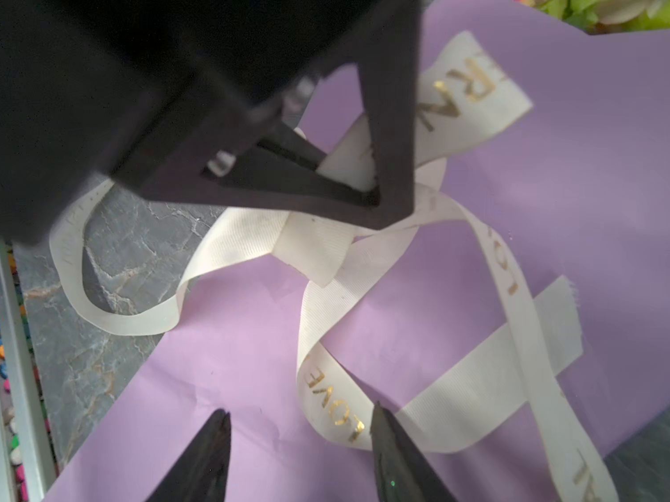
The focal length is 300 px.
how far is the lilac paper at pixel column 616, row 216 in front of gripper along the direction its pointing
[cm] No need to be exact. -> 8cm
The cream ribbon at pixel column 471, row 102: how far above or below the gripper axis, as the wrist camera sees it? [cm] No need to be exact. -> 9cm up
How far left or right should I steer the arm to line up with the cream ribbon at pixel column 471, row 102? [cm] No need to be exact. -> 4cm right
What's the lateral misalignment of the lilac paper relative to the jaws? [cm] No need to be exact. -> 16cm right
